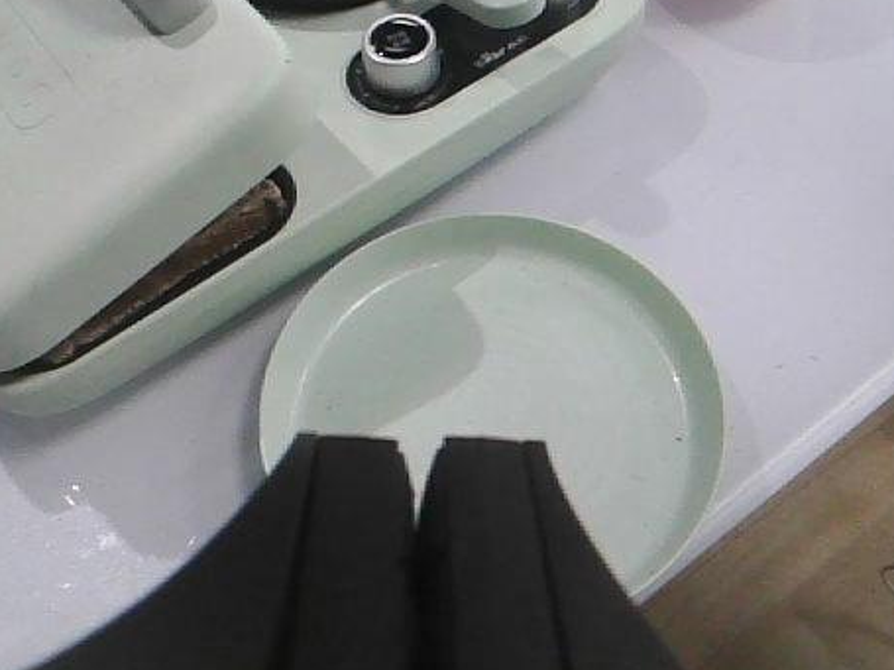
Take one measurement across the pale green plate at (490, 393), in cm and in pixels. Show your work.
True size ≈ 18.3 cm
Opposite edges: (297, 306), (723, 452)
Apparent size = √((723 - 297)² + (452 - 306)²) = 450 px
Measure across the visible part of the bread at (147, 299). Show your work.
True size ≈ 11.5 cm
Opposite edges: (60, 366), (294, 187)
Apparent size = √((294 - 60)² + (366 - 187)²) = 295 px
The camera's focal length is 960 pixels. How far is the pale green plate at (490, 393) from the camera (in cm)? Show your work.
Distance from the camera = focal length · true size / apparent size = 960 · 18.3 / 450 = 39.0 cm
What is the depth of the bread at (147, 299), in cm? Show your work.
Distance from the camera = focal length · true size / apparent size = 960 · 11.5 / 295 = 37.4 cm
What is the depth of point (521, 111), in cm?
43.3
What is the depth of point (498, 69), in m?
0.428
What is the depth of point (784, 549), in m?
1.151
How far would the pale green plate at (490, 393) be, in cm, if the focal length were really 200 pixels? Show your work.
Distance from the camera = focal length · true size / apparent size = 200 · 18.3 / 450 = 8.1 cm
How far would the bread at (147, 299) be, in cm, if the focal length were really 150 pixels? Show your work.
Distance from the camera = focal length · true size / apparent size = 150 · 11.5 / 295 = 5.8 cm
